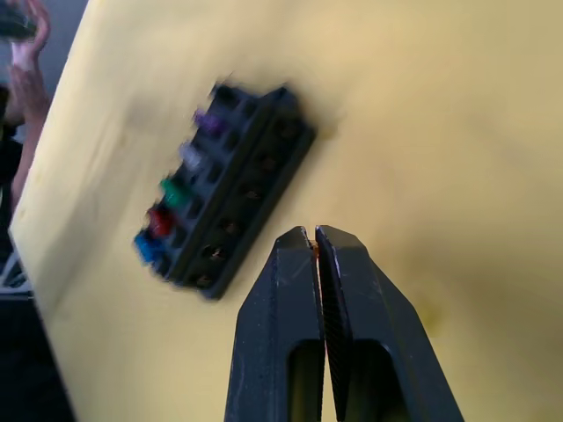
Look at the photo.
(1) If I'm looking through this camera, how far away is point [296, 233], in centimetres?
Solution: 9.2 centimetres
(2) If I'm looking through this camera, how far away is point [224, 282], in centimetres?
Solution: 15.8 centimetres
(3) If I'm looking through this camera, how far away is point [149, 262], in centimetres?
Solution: 14.9 centimetres
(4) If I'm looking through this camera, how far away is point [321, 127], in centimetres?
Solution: 14.8 centimetres
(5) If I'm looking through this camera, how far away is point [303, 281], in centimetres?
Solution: 6.8 centimetres
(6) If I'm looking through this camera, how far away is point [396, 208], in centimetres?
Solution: 11.6 centimetres
